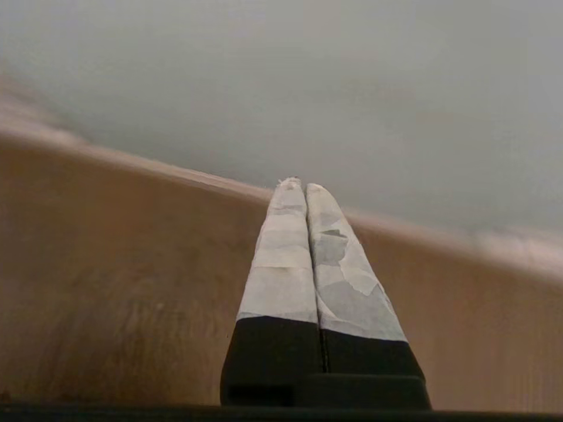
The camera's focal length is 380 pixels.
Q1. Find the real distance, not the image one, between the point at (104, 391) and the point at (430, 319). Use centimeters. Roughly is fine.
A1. 65 centimeters

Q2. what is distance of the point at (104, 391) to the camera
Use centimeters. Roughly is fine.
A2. 66 centimeters

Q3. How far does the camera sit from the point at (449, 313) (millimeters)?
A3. 793 millimeters

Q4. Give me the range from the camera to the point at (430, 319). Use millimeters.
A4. 789 millimeters

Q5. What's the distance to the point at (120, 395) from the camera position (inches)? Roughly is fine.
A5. 26 inches

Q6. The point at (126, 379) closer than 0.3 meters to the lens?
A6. no

